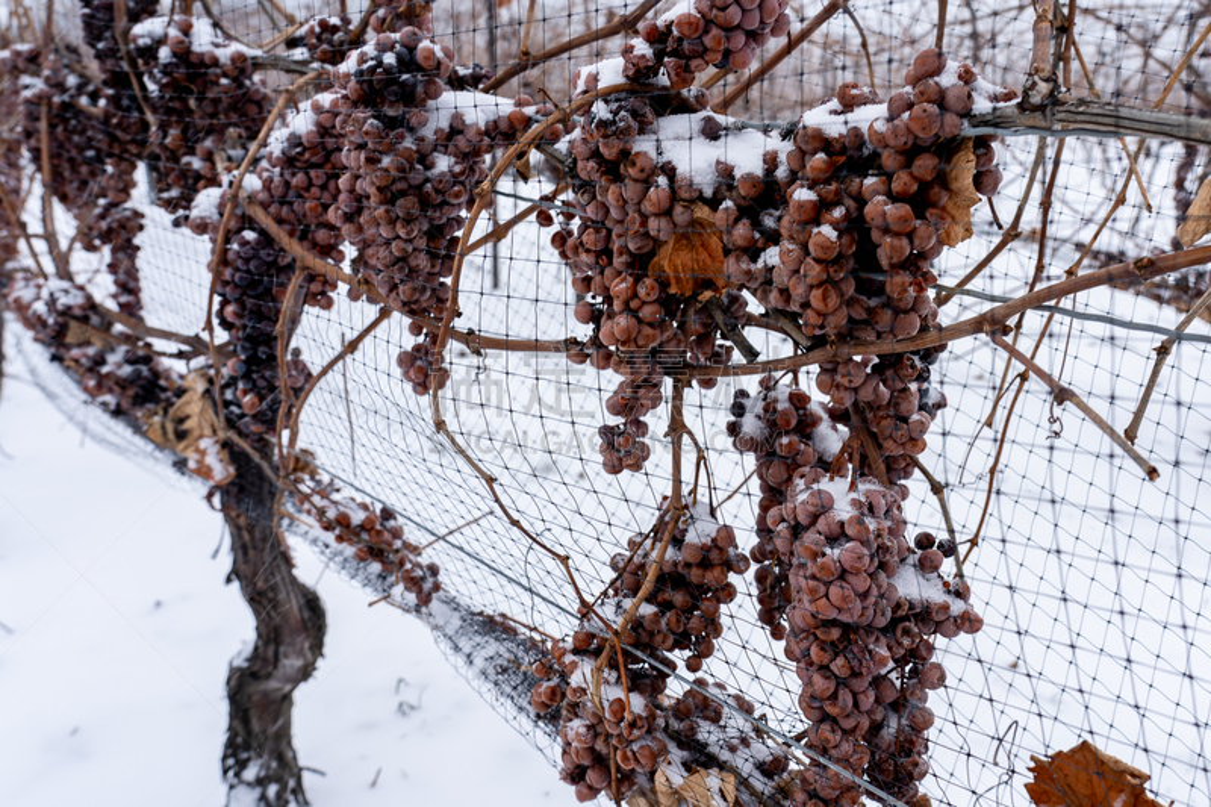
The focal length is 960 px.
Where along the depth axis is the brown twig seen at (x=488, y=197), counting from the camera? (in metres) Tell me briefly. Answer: Close to 0.452 metres.
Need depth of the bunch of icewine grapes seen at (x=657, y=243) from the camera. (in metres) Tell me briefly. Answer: About 0.432 metres.
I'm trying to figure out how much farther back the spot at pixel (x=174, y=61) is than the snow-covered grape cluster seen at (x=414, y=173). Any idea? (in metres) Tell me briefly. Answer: Looks like 0.194 metres.
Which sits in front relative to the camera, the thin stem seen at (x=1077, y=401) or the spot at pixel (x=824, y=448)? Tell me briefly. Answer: Going with the thin stem seen at (x=1077, y=401).
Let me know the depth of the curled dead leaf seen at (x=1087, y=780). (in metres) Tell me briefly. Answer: Roughly 0.461 metres.
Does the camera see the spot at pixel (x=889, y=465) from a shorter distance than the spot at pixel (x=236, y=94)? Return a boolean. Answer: True
